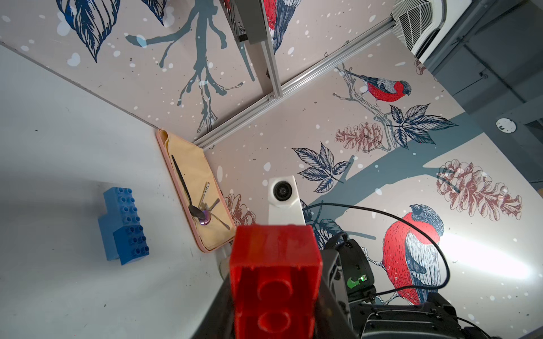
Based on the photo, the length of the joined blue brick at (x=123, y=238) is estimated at 11.1 cm.
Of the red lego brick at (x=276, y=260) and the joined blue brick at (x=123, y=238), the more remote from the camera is the joined blue brick.
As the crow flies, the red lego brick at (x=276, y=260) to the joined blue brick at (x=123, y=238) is 31.2 cm.
